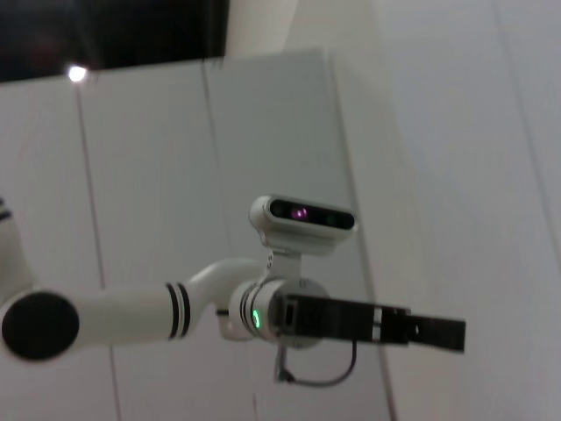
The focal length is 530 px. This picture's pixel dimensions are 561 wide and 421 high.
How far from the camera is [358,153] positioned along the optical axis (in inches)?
56.67

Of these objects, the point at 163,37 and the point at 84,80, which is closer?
the point at 84,80

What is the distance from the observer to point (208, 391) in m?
1.535

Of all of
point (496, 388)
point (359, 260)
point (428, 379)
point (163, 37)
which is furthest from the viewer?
point (163, 37)

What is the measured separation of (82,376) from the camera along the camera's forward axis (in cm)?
153.2

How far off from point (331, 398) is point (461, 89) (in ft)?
3.318

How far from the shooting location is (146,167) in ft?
5.234

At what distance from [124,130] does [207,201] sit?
0.333m

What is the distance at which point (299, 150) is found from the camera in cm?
156.7

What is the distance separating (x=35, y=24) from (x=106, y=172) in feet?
9.890

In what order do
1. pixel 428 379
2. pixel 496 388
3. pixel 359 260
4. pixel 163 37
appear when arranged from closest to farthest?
1. pixel 496 388
2. pixel 428 379
3. pixel 359 260
4. pixel 163 37

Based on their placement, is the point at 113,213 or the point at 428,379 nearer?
the point at 428,379

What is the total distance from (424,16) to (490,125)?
0.256m

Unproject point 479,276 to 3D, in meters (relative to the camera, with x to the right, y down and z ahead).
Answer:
(0.320, 0.106, 0.883)

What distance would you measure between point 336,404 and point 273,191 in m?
0.641

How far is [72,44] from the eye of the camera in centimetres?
414.9

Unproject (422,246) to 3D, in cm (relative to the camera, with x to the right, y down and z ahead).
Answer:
(27.8, 6.8, 108.5)

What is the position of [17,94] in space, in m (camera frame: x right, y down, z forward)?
(-0.816, -0.360, 1.628)

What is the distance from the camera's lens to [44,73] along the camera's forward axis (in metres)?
4.260

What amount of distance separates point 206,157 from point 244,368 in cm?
62.9

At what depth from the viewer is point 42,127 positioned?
162.3 centimetres

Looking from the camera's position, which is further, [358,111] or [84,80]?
[84,80]

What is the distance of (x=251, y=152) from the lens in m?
1.573
